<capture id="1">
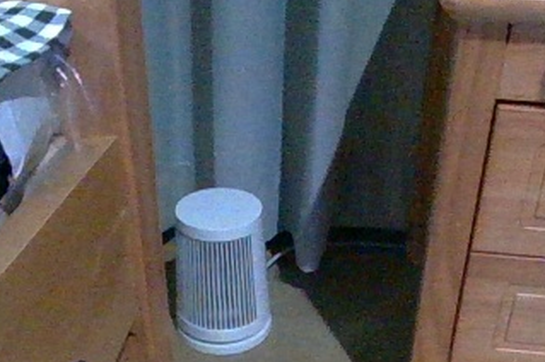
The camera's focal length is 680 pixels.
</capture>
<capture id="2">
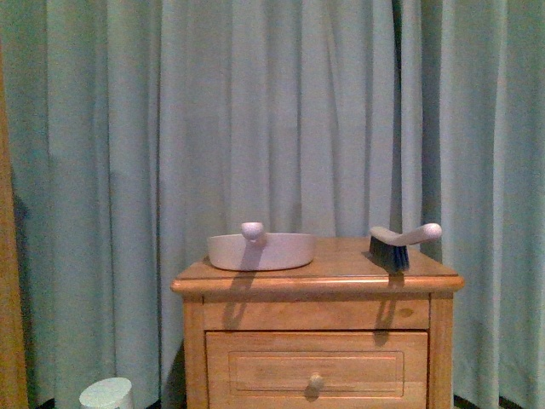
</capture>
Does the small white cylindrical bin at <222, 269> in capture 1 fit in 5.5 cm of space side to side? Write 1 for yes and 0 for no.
0
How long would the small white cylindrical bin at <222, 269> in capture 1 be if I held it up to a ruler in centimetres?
21.9
